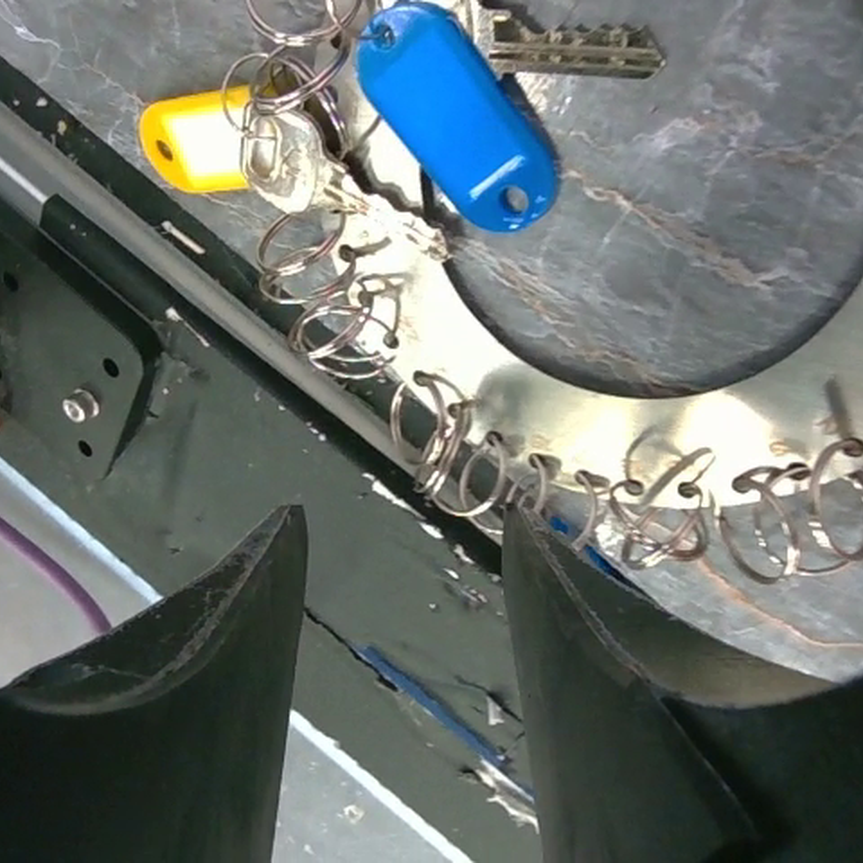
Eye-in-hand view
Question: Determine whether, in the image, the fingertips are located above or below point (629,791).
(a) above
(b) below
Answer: a

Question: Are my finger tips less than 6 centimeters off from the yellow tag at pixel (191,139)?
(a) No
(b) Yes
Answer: a

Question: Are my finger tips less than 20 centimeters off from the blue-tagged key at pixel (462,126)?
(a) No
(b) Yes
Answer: b

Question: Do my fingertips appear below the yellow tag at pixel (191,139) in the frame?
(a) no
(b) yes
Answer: b

